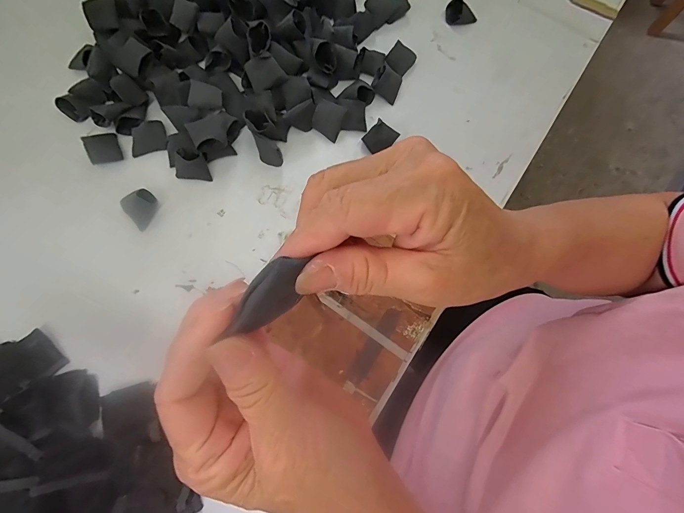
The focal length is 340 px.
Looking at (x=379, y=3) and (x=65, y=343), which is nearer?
(x=65, y=343)

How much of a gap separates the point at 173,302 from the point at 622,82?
178.3 cm

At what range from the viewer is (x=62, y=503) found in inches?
11.12

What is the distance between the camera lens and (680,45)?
1.477 m

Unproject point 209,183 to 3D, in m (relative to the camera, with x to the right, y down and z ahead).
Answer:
(-0.160, -0.089, 0.411)

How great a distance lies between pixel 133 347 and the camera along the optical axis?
354 millimetres

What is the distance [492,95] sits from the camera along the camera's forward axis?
46.1cm

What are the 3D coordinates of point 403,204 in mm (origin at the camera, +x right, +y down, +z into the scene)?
(21, -18, 118)

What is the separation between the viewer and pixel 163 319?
1.195 feet

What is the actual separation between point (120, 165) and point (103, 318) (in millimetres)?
181

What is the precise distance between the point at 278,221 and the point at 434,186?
0.306 meters

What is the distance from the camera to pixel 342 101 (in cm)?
41.9

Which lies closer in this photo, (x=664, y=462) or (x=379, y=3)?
(x=664, y=462)

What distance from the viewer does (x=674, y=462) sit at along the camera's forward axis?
0.169 m

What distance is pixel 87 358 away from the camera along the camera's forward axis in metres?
0.349

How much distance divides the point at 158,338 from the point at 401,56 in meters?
0.467

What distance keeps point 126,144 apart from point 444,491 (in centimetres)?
50.7

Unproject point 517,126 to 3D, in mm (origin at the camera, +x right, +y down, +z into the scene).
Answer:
(234, -173, 450)

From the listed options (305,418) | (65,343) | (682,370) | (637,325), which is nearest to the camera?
(305,418)

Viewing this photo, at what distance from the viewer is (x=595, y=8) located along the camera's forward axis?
51.3 centimetres

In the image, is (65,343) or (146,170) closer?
(65,343)

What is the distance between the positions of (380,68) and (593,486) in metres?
0.464

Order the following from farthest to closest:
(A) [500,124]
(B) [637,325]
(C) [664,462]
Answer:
(A) [500,124] → (B) [637,325] → (C) [664,462]
